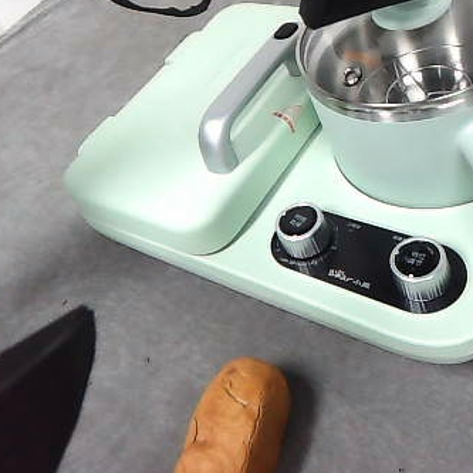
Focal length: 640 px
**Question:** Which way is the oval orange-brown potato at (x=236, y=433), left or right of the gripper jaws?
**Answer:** left

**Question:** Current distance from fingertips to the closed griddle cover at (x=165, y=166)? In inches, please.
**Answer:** 14.8

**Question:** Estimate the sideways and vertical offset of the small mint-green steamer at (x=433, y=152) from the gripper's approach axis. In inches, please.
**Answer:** right by 3.4 and down by 2.2

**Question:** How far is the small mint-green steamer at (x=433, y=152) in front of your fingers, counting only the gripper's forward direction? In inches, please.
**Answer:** 10.0

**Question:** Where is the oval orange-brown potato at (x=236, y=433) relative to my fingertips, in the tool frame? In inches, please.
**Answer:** left by 1.2, down by 7.8 and forward by 7.1

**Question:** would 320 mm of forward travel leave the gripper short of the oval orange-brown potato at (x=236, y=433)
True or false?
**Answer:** False.

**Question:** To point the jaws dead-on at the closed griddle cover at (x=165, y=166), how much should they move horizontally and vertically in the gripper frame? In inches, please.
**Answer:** left by 3.7 and down by 3.9

